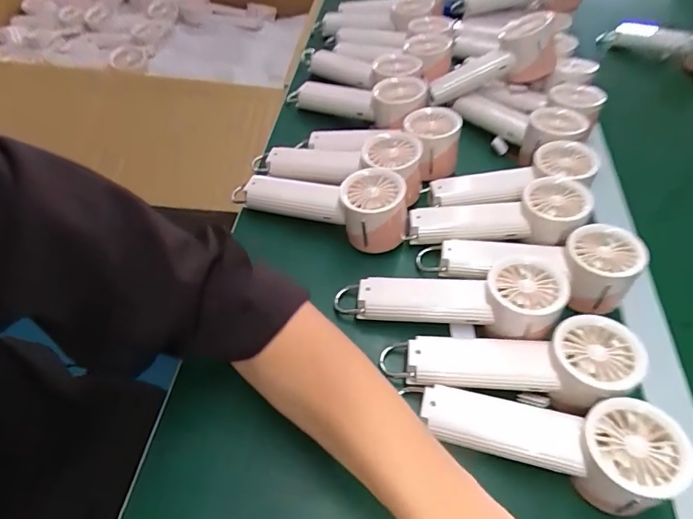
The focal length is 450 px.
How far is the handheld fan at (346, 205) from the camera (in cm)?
46.7
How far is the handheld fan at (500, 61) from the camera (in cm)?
57.4
